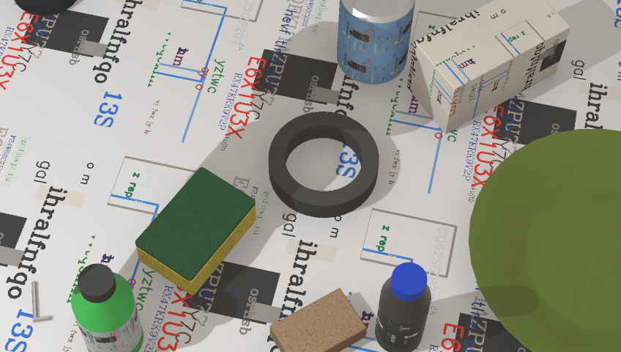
**need distance the bottle located at <403, 309> to the point at <384, 252>
In cm, please. Format: JSON**
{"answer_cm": 13.4}

**need distance the box located at <485, 59> to the sponge located at <196, 230>
In cm, please. Format: JSON**
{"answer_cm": 32.6}

**need distance the point at <124, 177> to the point at <458, 248>
In cm, please. Format: JSON**
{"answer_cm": 33.4}

